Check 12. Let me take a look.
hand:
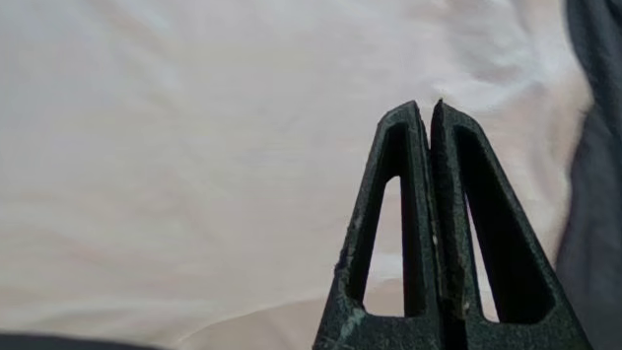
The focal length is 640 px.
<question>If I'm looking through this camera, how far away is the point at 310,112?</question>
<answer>0.476 meters</answer>
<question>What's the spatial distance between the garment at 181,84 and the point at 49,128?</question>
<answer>0.121 meters</answer>
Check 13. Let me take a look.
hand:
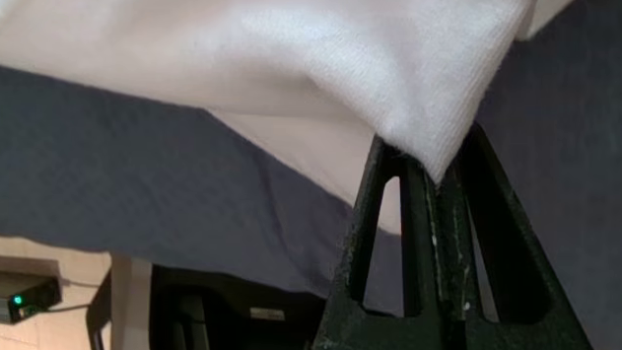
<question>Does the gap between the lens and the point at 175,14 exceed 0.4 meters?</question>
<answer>nope</answer>
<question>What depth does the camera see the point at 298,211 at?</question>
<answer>0.225 meters</answer>
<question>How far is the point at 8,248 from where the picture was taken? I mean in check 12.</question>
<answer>0.522 meters</answer>
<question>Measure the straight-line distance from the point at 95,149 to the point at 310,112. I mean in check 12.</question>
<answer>0.182 meters</answer>
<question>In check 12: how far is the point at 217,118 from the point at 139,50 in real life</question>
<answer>0.114 meters</answer>
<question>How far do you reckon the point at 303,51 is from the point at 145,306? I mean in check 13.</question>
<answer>0.696 meters</answer>
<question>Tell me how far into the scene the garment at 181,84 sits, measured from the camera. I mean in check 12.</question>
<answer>0.529 meters</answer>
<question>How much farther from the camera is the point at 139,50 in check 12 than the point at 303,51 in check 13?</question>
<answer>0.426 meters</answer>
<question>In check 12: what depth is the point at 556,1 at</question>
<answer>0.433 meters</answer>
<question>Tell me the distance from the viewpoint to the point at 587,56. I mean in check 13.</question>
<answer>0.151 meters</answer>
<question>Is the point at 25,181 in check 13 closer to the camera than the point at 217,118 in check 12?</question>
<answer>yep</answer>
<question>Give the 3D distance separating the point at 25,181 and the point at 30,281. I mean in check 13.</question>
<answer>1.056 meters</answer>
